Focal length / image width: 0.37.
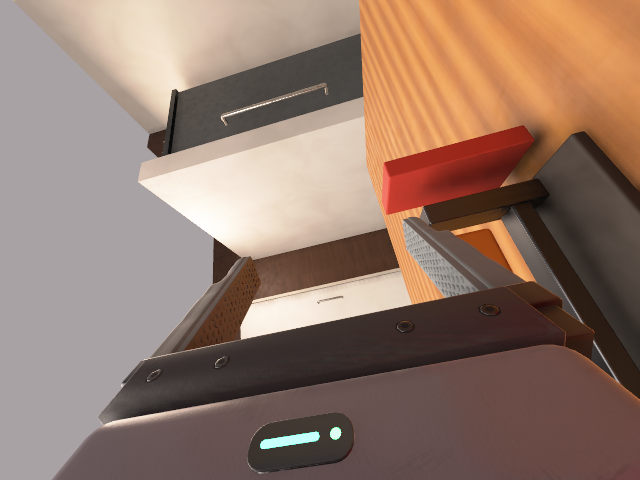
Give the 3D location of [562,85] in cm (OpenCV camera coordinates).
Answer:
(18.6, -11.8, 19.4)

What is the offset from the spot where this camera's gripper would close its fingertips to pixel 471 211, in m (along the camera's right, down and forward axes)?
(0.127, -0.035, 0.038)

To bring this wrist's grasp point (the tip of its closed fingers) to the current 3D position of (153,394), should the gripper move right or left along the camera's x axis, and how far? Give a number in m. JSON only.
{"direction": "left", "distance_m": 0.049}

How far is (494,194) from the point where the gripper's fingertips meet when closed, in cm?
16.2

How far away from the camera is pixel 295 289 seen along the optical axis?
2843 millimetres

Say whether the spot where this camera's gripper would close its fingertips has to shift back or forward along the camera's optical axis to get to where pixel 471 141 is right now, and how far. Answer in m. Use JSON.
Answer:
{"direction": "forward", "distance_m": 0.044}

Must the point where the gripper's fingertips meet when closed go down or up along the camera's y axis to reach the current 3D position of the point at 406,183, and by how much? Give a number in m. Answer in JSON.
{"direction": "up", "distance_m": 0.063}

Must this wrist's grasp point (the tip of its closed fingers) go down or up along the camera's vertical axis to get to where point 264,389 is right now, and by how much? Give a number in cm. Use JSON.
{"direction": "down", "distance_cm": 2.5}

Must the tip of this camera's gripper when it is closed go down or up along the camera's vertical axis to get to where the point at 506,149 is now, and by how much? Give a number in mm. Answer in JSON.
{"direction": "up", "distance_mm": 89}

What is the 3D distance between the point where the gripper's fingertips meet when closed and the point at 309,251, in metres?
2.822

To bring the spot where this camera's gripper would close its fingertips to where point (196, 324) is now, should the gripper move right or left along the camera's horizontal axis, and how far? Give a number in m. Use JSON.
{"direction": "left", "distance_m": 0.062}

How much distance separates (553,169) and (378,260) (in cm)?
264.0

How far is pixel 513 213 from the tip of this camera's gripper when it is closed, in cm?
17.0

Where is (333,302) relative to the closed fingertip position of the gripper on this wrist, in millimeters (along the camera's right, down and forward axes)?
(129, 614, 2347)

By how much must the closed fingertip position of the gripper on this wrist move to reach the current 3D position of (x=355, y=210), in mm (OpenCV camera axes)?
(340, -297, 2286)

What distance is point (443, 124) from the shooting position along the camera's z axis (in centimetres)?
39.5

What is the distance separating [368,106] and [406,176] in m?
0.813

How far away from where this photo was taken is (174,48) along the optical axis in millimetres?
1925

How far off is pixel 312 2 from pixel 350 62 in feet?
1.694

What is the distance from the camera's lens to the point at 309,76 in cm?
183.2
